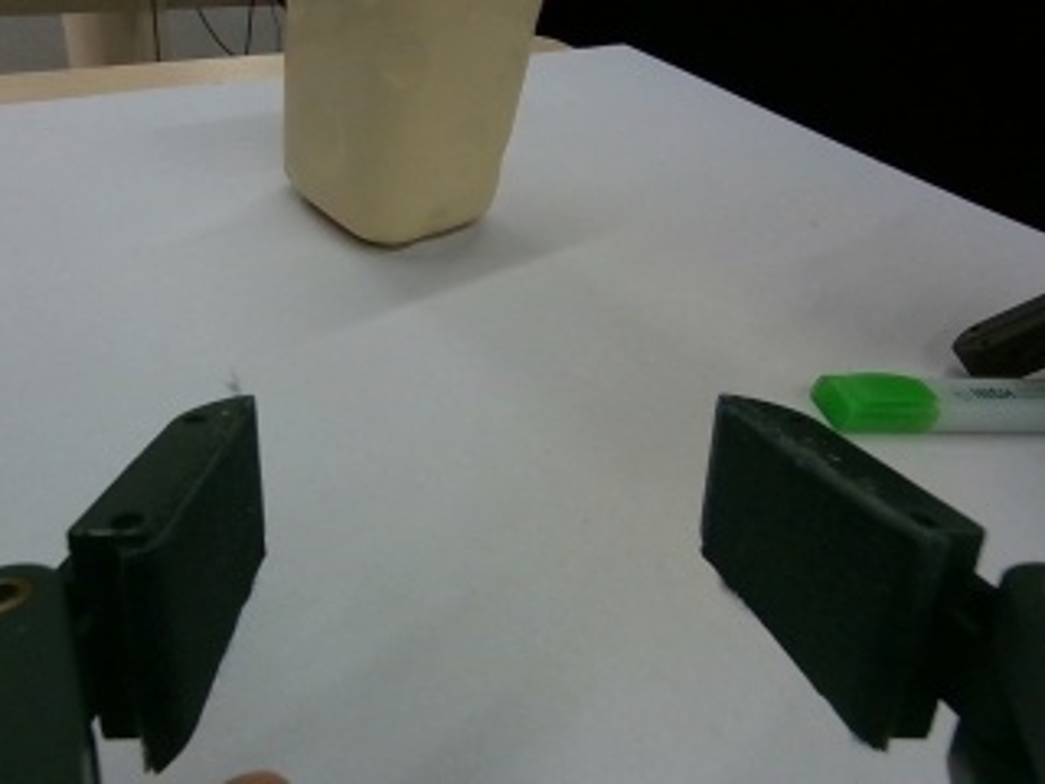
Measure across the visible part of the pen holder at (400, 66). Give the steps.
True size ≈ 9.8 cm
Edge pixels: (285, 122), (511, 122)
Size in pixels = 511 − 285 = 226 px
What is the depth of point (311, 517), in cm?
20.7
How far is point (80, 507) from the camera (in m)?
0.20
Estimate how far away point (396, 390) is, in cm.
25.4
